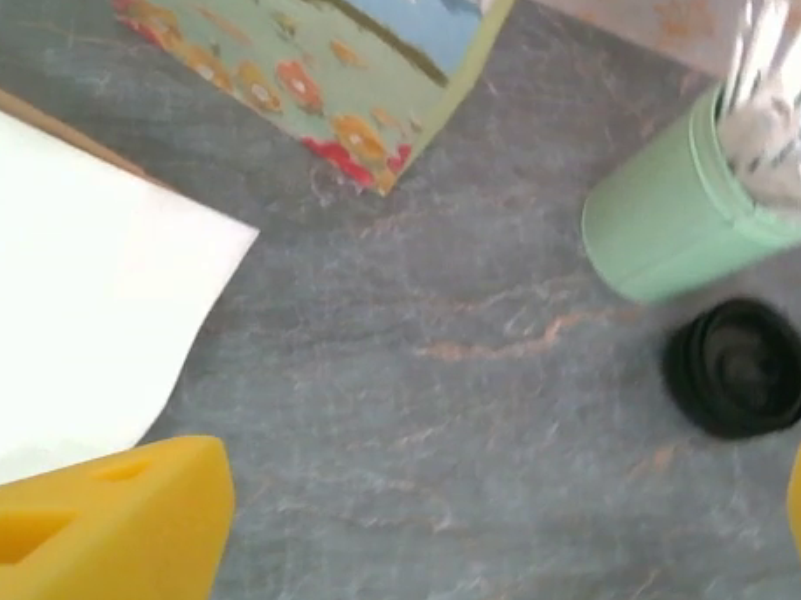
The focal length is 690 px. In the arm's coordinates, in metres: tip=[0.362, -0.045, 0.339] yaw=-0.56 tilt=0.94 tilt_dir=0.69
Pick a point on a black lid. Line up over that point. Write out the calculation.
Black lid: at (737, 366)
Spot straight below the gripper: (272, 509)
Error right in the image ≈ 0.286 m
Error up in the image ≈ 0.090 m
Image right, in the arm's axes = (cos(yaw), sin(yaw)) = (cos(-0.56), sin(-0.56)) = (0.847, -0.531)
Image up, in the arm's axes = (-sin(yaw), cos(yaw)) = (0.531, 0.847)
Move = error right × image right + error up × image up = 0.286 × (0.847, -0.531) + 0.090 × (0.531, 0.847) = (0.290, -0.076) m
Target = tip + move = (0.362, -0.045) + (0.290, -0.076) = (0.652, -0.121) m
Length of the move = √(0.290² + (-0.076)²) = 0.300 m
Lined up before the move (within 0.02 m)? 0.300 ≥ 0.02, so no
